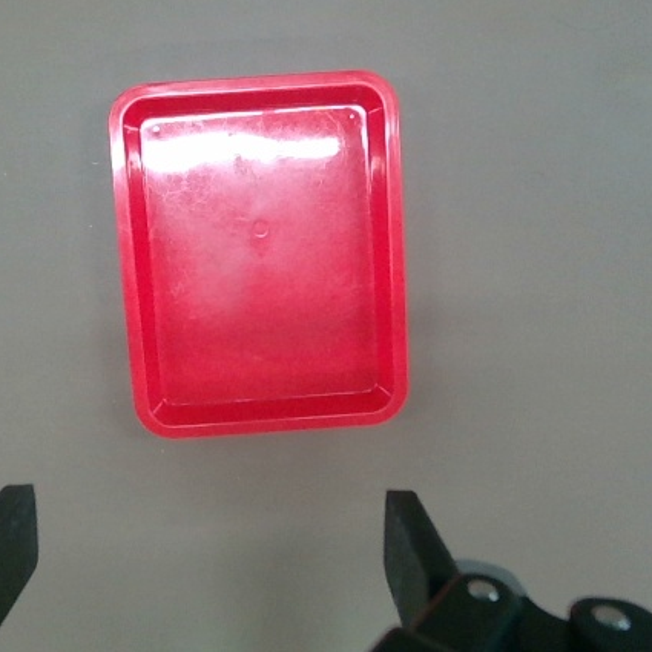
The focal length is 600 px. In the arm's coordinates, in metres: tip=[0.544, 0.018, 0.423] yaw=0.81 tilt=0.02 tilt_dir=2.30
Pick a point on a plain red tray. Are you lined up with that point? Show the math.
Plain red tray: at (260, 183)
Where the gripper would land: (239, 306)
Gap right in the picture ≈ 0.021 m
Gap up in the picture ≈ 0.120 m
Picture right, in the arm's axes = (cos(yaw), sin(yaw)) = (cos(0.81), sin(0.81)) = (0.689, 0.724)
Picture up, in the arm's axes = (-sin(yaw), cos(yaw)) = (-0.724, 0.689)
Move = gap right * picture right + gap up * picture up = 0.021 * (0.689, 0.724) + 0.120 * (-0.724, 0.689) = (-0.072, 0.098) m
Goal = tip + move = (0.544, 0.018) + (-0.072, 0.098) = (0.472, 0.116) m
Distance to move = sqrt((-0.072)^2 + 0.098^2) = 0.122 m
Lined up (within 0.02 m)? 0.122 >= 0.02, so no
